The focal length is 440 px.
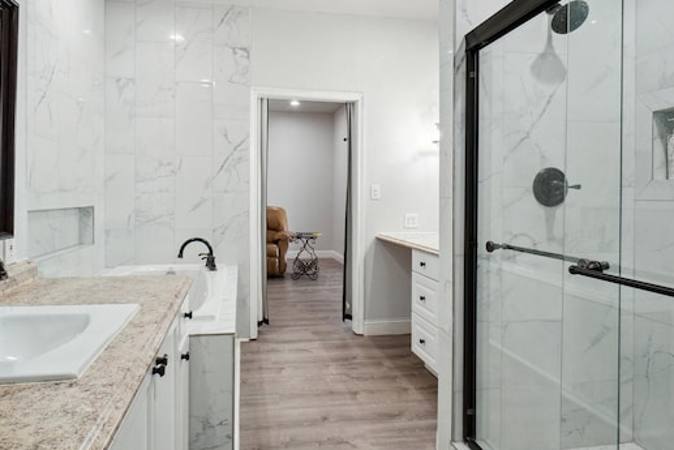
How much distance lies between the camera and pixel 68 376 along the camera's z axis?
0.78m

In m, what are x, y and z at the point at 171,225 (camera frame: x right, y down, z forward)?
(-1.30, 0.00, 3.41)

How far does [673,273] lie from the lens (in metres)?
1.68

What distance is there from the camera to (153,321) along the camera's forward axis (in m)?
1.16

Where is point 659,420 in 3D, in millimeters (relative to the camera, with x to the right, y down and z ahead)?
(1211, 738, 1748)

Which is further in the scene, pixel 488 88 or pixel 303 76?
pixel 303 76

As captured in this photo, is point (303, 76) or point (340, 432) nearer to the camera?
point (340, 432)

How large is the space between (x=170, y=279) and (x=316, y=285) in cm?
412

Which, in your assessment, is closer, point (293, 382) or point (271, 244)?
point (293, 382)

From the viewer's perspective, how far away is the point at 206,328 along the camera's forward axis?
5.96 ft

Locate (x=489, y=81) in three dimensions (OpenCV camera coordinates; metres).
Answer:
(0.61, -0.58, 1.83)

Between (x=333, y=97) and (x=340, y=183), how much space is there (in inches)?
152

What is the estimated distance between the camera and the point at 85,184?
2869 millimetres

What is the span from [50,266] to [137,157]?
1235mm

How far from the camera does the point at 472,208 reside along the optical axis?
1.89 metres

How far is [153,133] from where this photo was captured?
11.0 ft

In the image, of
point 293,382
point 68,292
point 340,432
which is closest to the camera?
point 68,292

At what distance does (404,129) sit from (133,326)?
3.13 meters

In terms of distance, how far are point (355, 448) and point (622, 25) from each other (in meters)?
1.99

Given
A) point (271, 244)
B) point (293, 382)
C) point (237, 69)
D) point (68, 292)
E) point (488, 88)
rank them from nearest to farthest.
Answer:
1. point (68, 292)
2. point (488, 88)
3. point (293, 382)
4. point (237, 69)
5. point (271, 244)

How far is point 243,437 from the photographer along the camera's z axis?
83.4 inches

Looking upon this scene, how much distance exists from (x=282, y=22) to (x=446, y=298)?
2651 mm

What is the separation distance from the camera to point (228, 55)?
11.3 feet
